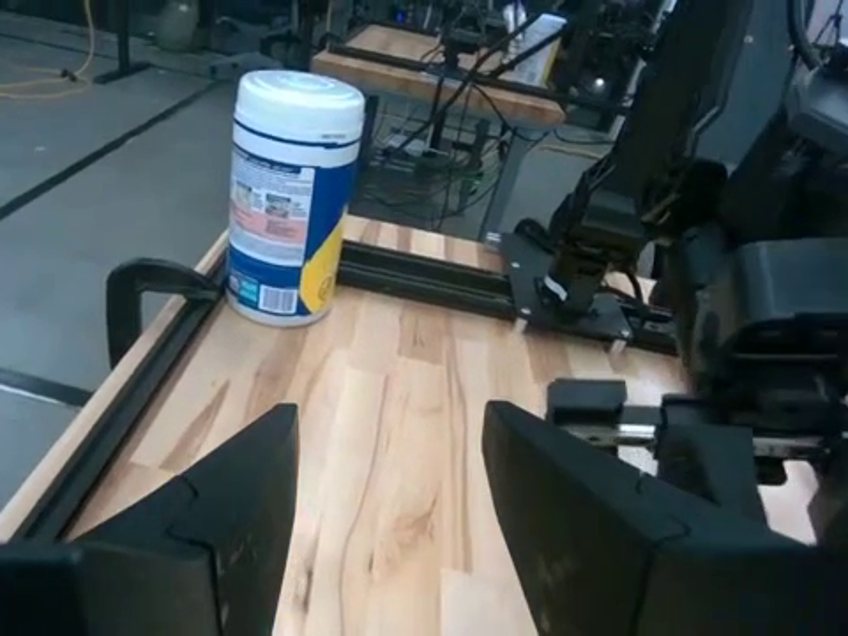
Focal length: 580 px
the white cap L/R of the fingertips = Left.
the white cap vertical offset from gripper line, tool frame = 6.2 cm up.
the white cap offset from the gripper tips along pointing direction = 38.1 cm.
